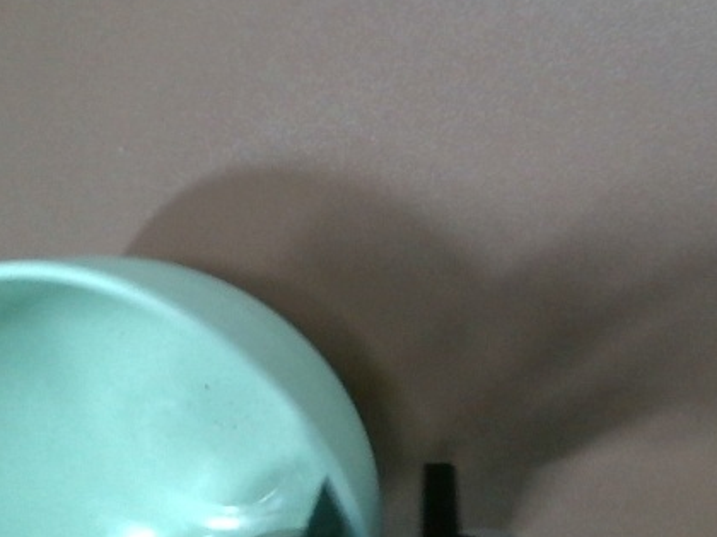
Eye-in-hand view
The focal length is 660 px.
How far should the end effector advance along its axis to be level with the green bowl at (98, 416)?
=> ~2.2 centimetres
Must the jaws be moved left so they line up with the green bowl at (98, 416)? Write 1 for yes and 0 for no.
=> 1
